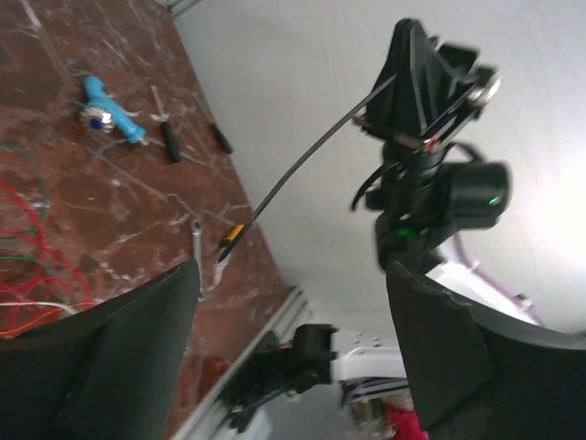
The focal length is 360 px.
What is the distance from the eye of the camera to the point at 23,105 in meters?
0.388

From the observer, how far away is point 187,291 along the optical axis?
13.7 centimetres

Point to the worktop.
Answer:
(110, 192)

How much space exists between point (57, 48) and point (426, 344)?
56.0cm

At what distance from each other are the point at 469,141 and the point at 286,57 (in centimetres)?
41.4

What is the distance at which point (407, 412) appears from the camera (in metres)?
0.848

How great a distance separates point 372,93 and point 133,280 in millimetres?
351

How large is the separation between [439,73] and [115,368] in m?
0.293

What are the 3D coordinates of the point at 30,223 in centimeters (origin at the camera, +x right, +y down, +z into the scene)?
(-26.1, 0.2, 35.1)

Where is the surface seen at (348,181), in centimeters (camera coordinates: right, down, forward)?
(11.8, -8.7, 78.4)

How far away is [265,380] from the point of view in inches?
21.45

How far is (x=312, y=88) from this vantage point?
29.98 inches

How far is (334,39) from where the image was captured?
2.392ft

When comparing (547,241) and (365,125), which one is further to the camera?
(547,241)

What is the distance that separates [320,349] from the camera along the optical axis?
0.515 m

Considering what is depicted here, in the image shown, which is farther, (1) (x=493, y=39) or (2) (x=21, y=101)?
(1) (x=493, y=39)

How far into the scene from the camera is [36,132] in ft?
1.283

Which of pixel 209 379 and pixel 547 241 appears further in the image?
pixel 547 241
